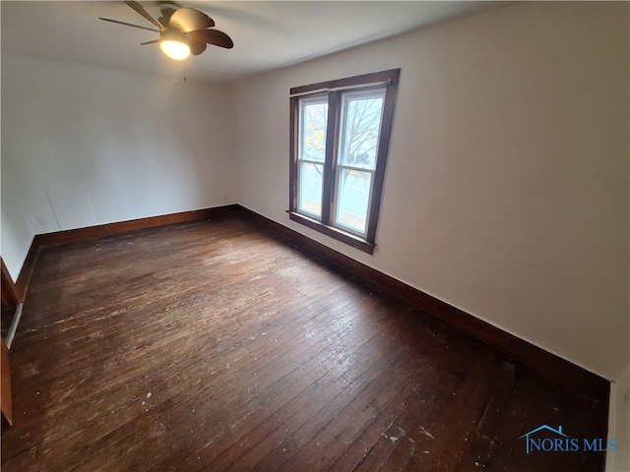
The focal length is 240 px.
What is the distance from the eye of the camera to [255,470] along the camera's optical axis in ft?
3.68

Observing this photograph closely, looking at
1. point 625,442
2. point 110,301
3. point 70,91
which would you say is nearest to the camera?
point 625,442

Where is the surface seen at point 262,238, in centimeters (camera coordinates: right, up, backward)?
(-77, -4, -357)

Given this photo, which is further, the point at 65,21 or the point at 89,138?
the point at 89,138

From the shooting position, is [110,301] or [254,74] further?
[254,74]

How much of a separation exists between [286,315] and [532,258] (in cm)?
179

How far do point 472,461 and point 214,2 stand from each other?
2.87 m

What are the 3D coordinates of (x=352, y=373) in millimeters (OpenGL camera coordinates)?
(247, -896, -1599)

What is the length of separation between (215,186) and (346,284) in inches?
119

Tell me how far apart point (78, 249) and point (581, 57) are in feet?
15.6

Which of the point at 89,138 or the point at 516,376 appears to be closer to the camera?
the point at 516,376

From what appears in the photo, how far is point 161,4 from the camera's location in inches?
60.3

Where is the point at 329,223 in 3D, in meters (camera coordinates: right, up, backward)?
(0.17, 0.15, -2.94)

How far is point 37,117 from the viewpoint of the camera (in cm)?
274

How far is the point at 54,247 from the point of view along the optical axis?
9.97 feet

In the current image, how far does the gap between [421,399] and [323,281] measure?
1338mm

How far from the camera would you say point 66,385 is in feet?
4.73

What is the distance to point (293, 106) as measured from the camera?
2949mm

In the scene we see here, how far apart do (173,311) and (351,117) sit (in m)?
2.44

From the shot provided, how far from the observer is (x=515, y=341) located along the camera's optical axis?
1.73 m

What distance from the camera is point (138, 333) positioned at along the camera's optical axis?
71.8 inches

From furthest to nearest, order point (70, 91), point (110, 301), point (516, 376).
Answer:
point (70, 91) → point (110, 301) → point (516, 376)

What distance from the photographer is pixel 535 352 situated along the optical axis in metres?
1.66
